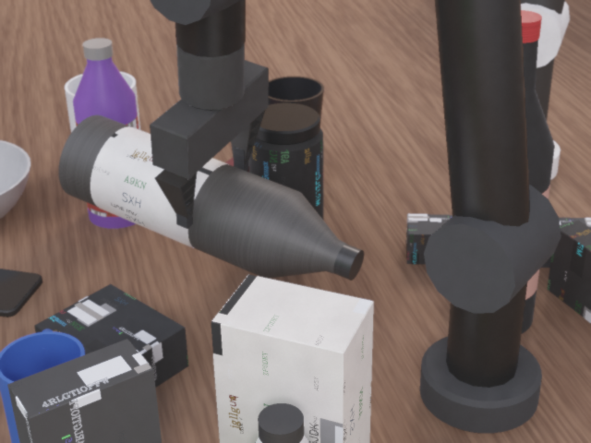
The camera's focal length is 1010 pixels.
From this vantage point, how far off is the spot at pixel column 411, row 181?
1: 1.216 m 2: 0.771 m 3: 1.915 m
1: 1.216 m
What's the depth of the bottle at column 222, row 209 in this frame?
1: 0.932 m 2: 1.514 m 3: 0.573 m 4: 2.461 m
1: 0.932 m
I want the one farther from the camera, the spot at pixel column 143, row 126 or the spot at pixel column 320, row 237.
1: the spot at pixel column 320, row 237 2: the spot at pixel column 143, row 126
2: the spot at pixel column 143, row 126
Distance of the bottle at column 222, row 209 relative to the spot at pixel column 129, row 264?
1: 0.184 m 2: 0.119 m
1: 0.184 m
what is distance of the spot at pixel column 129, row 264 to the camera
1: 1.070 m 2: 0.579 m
1: 1.070 m
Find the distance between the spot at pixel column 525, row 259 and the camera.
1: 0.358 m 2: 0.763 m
2: 0.763 m
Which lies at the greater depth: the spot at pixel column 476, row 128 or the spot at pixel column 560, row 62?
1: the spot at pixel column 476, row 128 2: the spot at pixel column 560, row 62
2: the spot at pixel column 560, row 62
